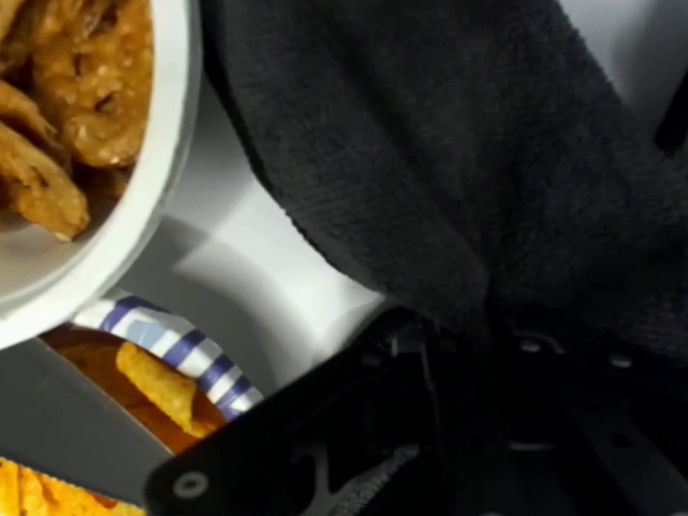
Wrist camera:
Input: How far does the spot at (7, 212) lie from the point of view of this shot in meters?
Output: 0.174
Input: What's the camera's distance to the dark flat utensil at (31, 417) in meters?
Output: 0.165
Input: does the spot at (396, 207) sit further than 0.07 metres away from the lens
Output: Yep.
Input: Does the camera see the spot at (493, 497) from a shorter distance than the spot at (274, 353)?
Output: Yep.
